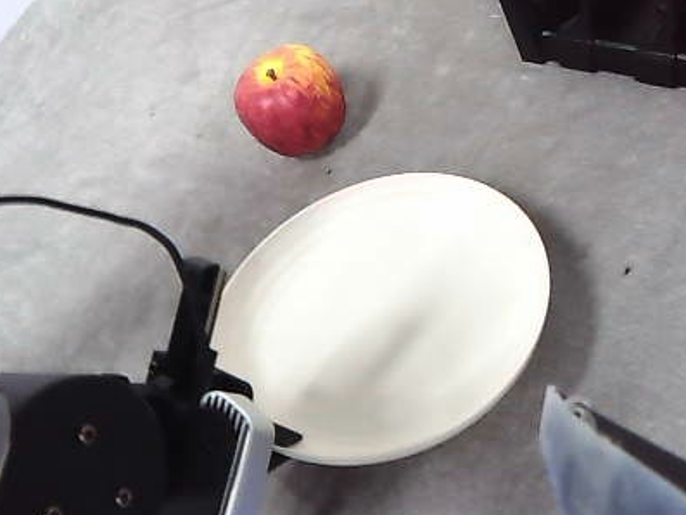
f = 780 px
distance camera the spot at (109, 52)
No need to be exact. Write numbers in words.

Seven hundred fifty-eight millimetres.

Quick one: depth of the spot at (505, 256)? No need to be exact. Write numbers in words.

Four hundred twenty-seven millimetres.

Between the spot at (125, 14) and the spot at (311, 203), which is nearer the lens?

The spot at (311, 203).

